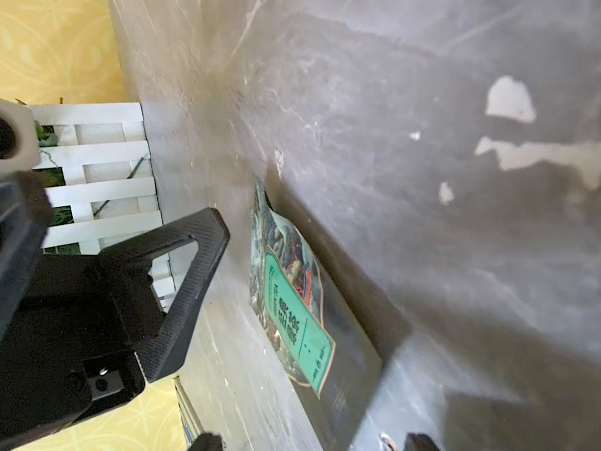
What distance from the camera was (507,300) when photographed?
7.5 cm

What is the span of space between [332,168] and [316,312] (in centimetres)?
4.9

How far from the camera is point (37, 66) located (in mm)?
498

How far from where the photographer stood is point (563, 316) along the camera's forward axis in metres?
0.066

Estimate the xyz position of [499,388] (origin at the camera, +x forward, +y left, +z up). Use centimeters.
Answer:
(7.9, -4.3, -3.3)

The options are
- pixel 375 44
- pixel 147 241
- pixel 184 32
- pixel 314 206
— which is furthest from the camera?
pixel 184 32

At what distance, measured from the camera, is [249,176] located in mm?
182

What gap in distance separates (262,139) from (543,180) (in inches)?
4.54

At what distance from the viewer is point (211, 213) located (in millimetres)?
161

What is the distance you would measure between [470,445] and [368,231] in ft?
0.186

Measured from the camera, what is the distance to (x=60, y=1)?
0.509 metres

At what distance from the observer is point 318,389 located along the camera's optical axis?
141 millimetres

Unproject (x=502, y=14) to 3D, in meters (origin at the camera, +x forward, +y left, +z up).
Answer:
(0.067, -0.036, 0.035)

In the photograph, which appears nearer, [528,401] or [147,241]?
[528,401]

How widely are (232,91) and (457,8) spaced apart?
0.127 metres

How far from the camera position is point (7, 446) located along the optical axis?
0.124 m

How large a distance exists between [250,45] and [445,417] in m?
0.144

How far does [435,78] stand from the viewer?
8.2 centimetres

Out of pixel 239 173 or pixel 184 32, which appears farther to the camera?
pixel 184 32

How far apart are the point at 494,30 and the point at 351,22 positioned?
0.142ft

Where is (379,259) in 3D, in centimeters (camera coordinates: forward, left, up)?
(10.7, -2.3, -0.9)

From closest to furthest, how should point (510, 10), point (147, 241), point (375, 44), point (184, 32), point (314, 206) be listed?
point (510, 10)
point (375, 44)
point (314, 206)
point (147, 241)
point (184, 32)
